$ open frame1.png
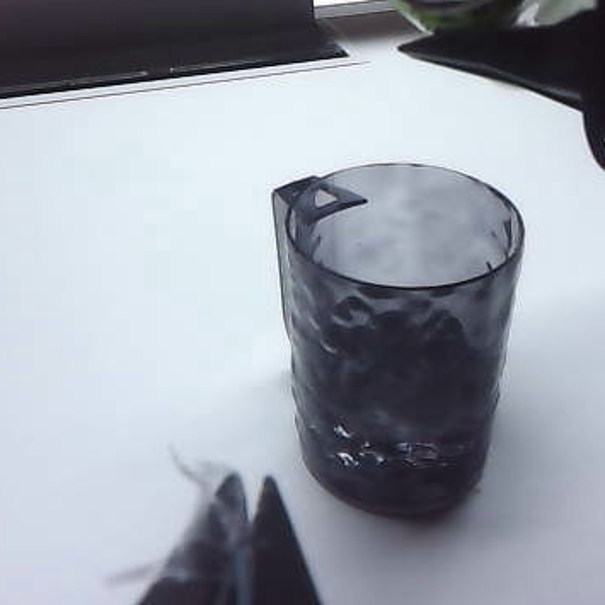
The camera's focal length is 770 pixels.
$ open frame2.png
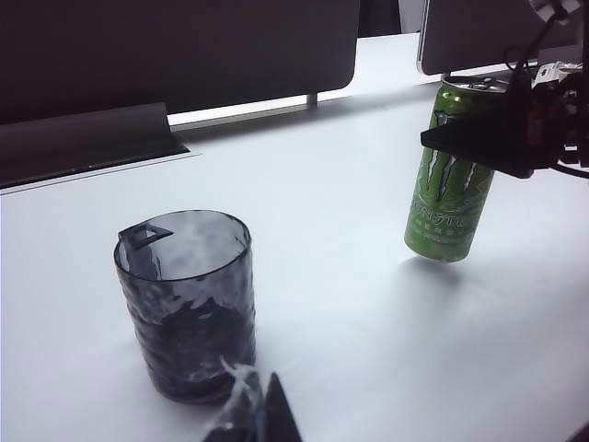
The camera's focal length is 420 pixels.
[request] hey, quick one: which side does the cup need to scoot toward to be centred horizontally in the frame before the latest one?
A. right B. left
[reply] B. left
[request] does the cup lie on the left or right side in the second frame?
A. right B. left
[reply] B. left
